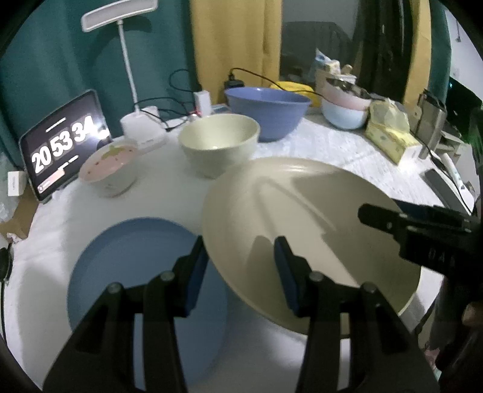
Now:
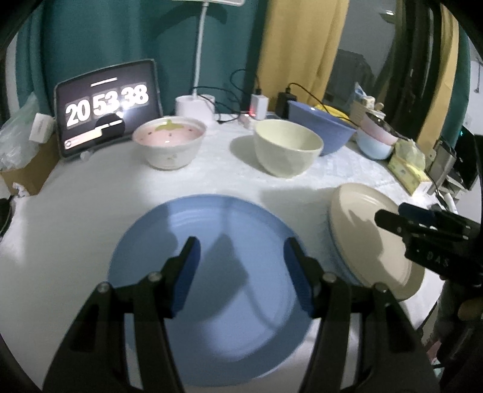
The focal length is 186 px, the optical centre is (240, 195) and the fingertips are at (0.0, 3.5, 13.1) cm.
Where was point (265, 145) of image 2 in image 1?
[189, 152]
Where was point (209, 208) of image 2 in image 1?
[140, 232]
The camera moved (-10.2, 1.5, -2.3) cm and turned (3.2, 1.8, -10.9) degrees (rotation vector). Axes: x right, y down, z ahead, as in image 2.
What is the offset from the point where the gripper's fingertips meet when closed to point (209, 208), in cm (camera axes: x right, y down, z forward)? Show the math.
In image 1: (140, 232)
Lens distortion: too large to triangulate
Depth ≈ 21.6 cm
Right of the camera = (x - centre x) * depth / focal length = (209 - 240) * 21.6 / 186 = -3.6 cm
Down from the camera = (y - centre y) * depth / focal length = (208 - 195) * 21.6 / 186 = 1.5 cm
Offset = (right, down, depth) - fingertips = (-3.6, 1.5, 21.6) - (0.0, 3.5, 13.1) = (-3.6, -2.0, 8.5) cm
Would the fingertips close on that exact spot? no
